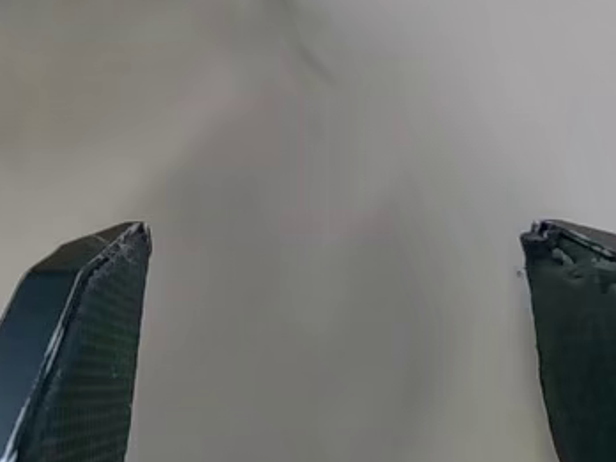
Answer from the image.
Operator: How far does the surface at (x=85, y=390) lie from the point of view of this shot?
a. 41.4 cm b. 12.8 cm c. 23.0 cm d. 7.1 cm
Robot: d
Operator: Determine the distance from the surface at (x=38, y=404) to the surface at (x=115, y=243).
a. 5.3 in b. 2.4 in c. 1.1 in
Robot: c
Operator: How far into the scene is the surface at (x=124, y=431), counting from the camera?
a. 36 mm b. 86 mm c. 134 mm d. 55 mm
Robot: b
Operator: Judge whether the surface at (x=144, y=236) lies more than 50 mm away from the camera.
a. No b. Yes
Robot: b
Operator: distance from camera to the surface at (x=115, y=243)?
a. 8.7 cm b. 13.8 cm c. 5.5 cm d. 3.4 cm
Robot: a
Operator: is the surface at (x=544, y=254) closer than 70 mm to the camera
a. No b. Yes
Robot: a
